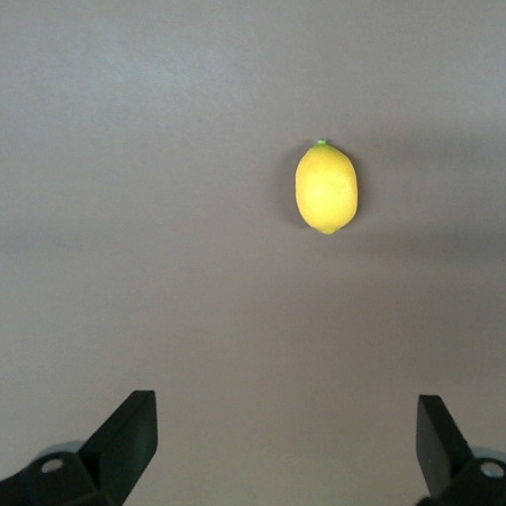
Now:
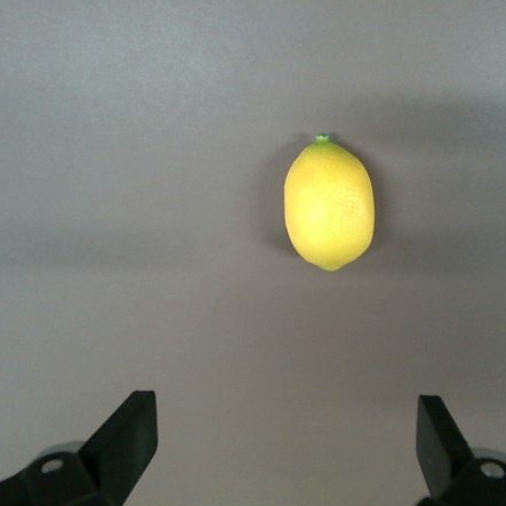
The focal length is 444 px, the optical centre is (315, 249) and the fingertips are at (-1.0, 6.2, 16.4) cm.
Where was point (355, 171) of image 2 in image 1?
[344, 163]
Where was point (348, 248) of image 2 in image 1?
[339, 215]
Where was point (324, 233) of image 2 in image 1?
[323, 205]
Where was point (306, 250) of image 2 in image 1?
[310, 217]
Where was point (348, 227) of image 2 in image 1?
[339, 200]
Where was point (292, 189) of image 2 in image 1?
[302, 175]
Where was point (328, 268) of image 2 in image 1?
[325, 232]
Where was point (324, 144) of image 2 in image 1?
[323, 145]
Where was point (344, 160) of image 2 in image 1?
[336, 156]
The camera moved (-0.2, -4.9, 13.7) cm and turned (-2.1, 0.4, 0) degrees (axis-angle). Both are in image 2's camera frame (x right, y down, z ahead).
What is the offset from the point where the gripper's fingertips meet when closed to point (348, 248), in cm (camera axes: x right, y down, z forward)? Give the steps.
Match in image 1: (339, 215)
Lens distortion: small
With the camera's turn undone = (339, 215) rotated by (2.1, -0.4, 0) degrees = (336, 199)
Shift in y = 199 - 248 = -49 px
Pixels from centre = 199 - 249 = -50 px
Depth = (focal length * move down - pixels from centre * move ahead) / shift = (444 * (-4.9) - (-50) * 13.7) / (-49) = (-2175.6 - (-685)) / (-49) = -1490.6 / (-49) = 30.4 cm
Right of the camera = (x - centre x) * depth / focal length = (348 - 315) * 30.4 / 444 = 2.3 cm
Down from the camera = (y - centre y) * depth / focal length = (248 - 249) * 30.4 / 444 = -0.1 cm
Offset = (right, down, depth) - fingertips = (2.3, -0.1, 30.4) - (-1.0, 6.2, 16.4) = (3.3, -6.3, 14.0) cm
Between the fingers? no
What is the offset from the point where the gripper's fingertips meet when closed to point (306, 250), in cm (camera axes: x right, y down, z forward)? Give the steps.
Match in image 1: (310, 217)
Lens distortion: small
With the camera's turn undone = (310, 217) rotated by (2.1, -0.4, 0) degrees = (307, 201)
Shift in y = 201 - 250 = -49 px
Pixels from centre = 201 - 249 = -48 px
Depth = (focal length * move down - pixels from centre * move ahead) / shift = (444 * (-4.9) - (-48) * 13.7) / (-49) = (-2175.6 - (-657.6)) / (-49) = -1518 / (-49) = 31.0 cm
Right of the camera = (x - centre x) * depth / focal length = (306 - 315) * 31.0 / 444 = -0.6 cm
Down from the camera = (y - centre y) * depth / focal length = (250 - 249) * 31.0 / 444 = 0.1 cm
Offset = (right, down, depth) - fingertips = (-0.6, 0.1, 31.0) - (-1.0, 6.2, 16.4) = (0.4, -6.1, 14.6) cm
Between the fingers? no
